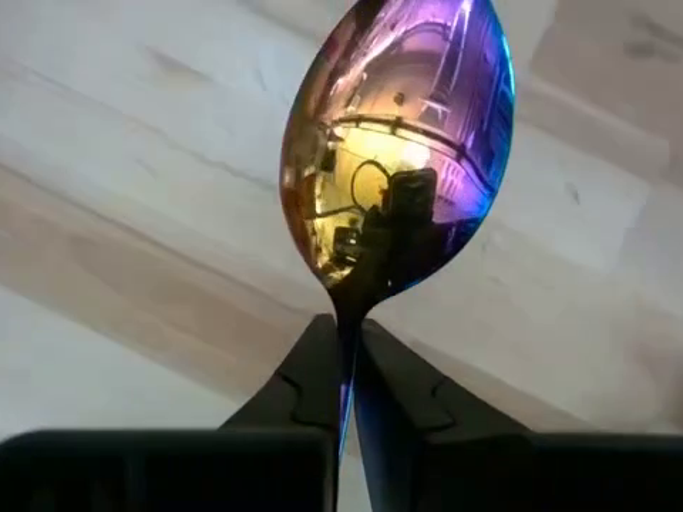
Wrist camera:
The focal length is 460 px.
the iridescent spoon at (404, 148) depth value (mm) = 89
camera range to the spot at (668, 70) (mm) = 149
the spot at (599, 182) distance to camera (mm) = 150
distance from camera to the spot at (451, 138) (mm) = 90
the spot at (426, 158) camera depth (mm) = 89
